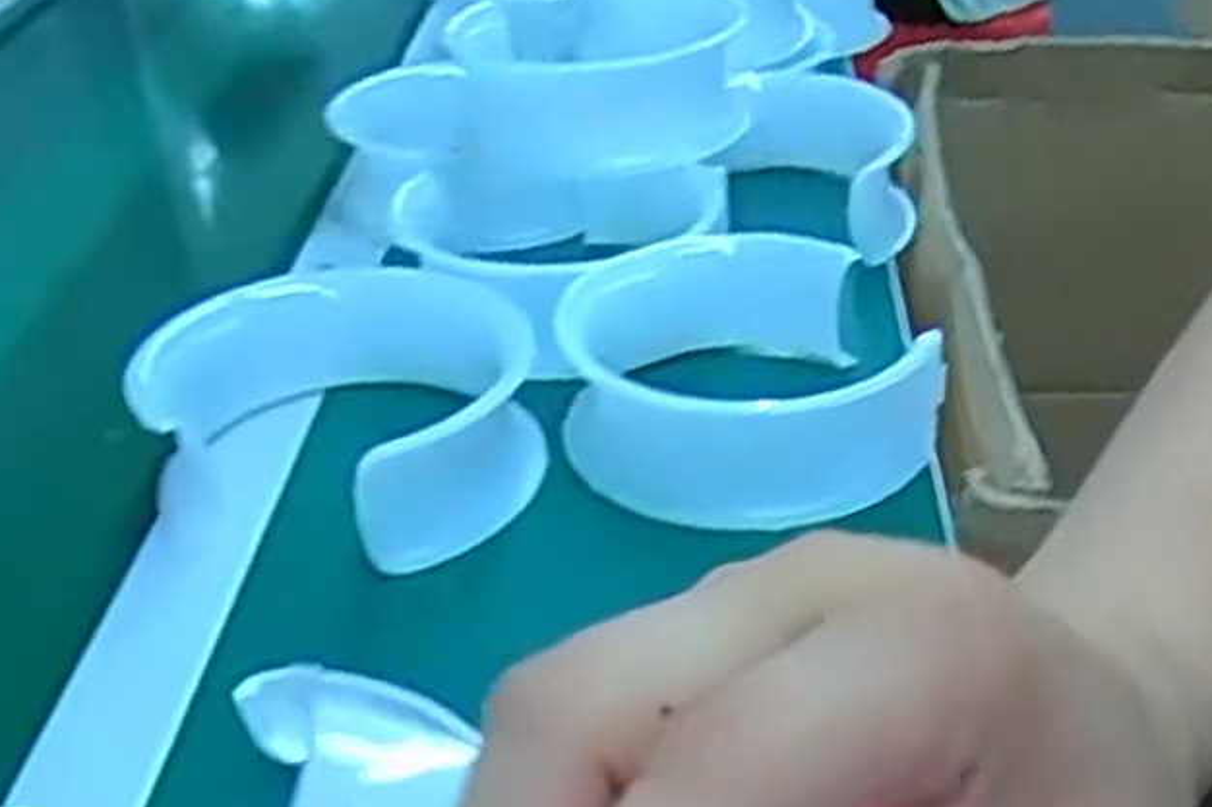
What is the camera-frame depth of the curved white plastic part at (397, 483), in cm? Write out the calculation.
Edge pixels: (136, 419), (533, 419)
Physical size across the view ≈ 15.4 cm
Size in pixels = 533 - 136 = 397 px
Focal length ≈ 1520 px
Distance = focal length * physical size / size in pixels = 1520 * 15.4 / 397 = 59.0 cm
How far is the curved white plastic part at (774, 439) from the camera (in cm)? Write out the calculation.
Edge pixels: (562, 353), (942, 353)
Physical size across the view ≈ 15.0 cm
Size in pixels = 942 - 562 = 380 px
Distance = focal length * physical size / size in pixels = 1520 * 15.0 / 380 = 60.0 cm
